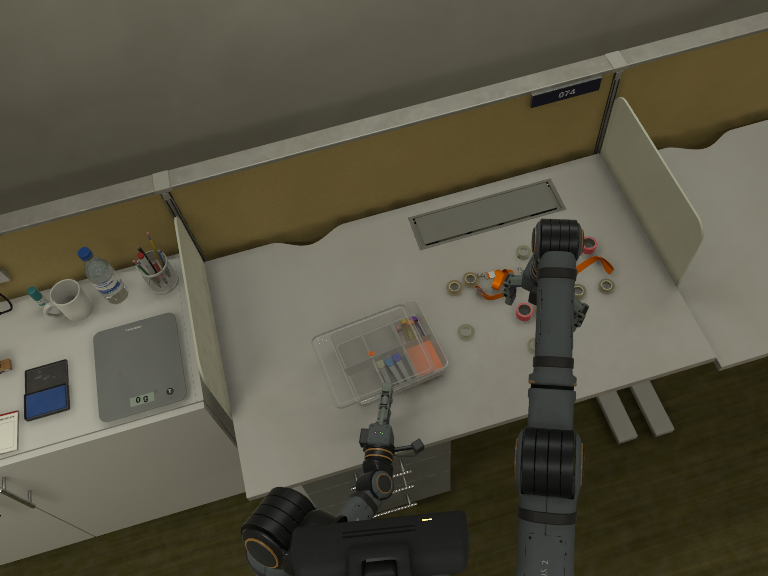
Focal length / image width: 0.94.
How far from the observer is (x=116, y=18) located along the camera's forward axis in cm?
219.7

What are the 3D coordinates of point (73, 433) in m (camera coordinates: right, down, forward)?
(-0.765, 0.359, 1.782)

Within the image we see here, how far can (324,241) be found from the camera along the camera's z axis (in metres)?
2.08

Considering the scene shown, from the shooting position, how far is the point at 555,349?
103.8 centimetres

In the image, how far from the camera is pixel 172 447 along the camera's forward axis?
1.94m

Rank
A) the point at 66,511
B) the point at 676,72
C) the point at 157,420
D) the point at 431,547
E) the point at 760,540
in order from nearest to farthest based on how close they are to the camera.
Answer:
the point at 431,547, the point at 157,420, the point at 676,72, the point at 66,511, the point at 760,540

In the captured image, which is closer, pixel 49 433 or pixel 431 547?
pixel 431 547

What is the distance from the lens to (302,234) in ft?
6.99

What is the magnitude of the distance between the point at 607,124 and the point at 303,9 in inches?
40.90

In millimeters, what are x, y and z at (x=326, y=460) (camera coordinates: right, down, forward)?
(-139, 417, 1749)

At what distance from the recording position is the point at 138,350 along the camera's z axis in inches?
73.44

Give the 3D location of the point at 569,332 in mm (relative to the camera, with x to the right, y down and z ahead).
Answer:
(268, 64, 1045)

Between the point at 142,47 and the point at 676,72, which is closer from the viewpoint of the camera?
the point at 676,72

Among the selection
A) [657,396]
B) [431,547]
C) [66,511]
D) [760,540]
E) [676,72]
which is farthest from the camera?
[657,396]

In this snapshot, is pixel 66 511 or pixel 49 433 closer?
pixel 49 433

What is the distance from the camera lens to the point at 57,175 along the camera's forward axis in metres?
2.65

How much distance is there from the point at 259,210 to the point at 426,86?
1.10 m

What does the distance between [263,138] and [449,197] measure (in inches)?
38.59

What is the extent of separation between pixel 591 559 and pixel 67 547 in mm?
1730

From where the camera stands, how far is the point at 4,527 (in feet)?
6.84

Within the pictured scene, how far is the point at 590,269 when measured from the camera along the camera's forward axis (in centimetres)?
195.9

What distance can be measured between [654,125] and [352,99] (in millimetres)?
1116

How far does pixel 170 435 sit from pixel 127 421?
0.423 ft
